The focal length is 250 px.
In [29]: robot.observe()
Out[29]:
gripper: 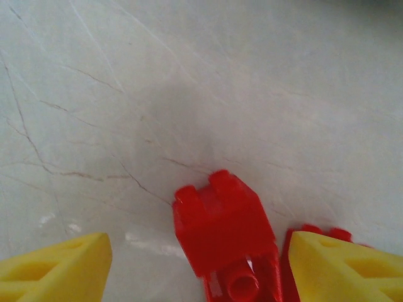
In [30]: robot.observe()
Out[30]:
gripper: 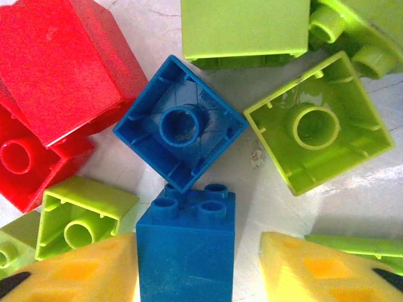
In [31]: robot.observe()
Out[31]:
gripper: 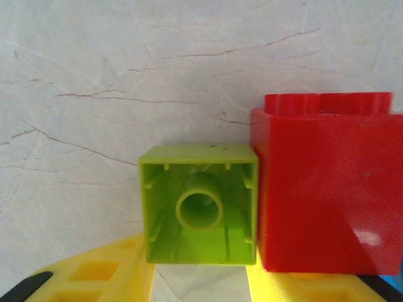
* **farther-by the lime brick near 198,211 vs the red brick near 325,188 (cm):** 2.3
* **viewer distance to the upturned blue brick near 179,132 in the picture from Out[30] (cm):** 9.4
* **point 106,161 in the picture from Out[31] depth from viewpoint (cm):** 9.0
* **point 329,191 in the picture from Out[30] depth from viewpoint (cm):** 9.8
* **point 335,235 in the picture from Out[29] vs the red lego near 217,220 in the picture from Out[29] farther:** point 335,235 in the picture from Out[29]
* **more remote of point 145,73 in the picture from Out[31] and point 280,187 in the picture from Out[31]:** point 145,73 in the picture from Out[31]
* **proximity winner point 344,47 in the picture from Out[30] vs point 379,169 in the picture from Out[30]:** point 344,47 in the picture from Out[30]
